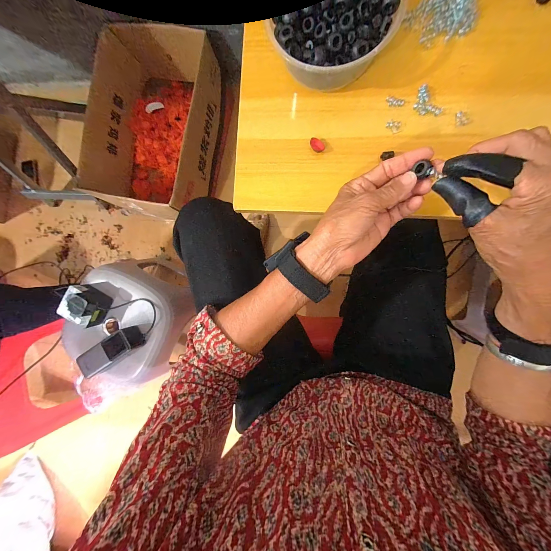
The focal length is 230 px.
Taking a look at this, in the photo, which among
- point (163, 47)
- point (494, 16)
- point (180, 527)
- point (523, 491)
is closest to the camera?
point (180, 527)

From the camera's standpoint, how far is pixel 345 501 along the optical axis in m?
0.19

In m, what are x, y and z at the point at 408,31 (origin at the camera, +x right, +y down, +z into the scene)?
(0.163, -0.299, 0.283)

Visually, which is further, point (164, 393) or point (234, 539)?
point (164, 393)

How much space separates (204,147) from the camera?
71.7 centimetres

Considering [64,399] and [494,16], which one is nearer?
[494,16]

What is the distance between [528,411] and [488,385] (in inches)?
1.35

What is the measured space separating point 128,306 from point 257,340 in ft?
1.39

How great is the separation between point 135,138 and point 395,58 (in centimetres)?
84.9

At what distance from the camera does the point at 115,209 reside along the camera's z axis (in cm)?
88.6

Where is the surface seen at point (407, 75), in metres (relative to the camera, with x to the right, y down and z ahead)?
(0.163, -0.247, 0.286)

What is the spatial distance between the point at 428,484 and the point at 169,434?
0.816 ft

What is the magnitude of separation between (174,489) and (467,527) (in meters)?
0.23

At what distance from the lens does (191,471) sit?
0.20 metres

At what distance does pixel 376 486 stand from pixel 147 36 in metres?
1.11

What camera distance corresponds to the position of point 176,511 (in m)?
0.18

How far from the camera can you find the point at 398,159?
0.24 meters

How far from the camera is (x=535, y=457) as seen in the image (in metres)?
0.23

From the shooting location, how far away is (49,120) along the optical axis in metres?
0.90

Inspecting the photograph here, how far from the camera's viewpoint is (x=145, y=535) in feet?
0.53

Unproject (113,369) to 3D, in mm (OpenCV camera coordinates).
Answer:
(-372, 215, 531)

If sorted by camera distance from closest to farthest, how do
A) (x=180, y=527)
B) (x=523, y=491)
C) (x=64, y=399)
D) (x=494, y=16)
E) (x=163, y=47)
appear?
(x=180, y=527)
(x=523, y=491)
(x=494, y=16)
(x=163, y=47)
(x=64, y=399)

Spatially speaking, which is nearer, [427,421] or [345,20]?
[345,20]
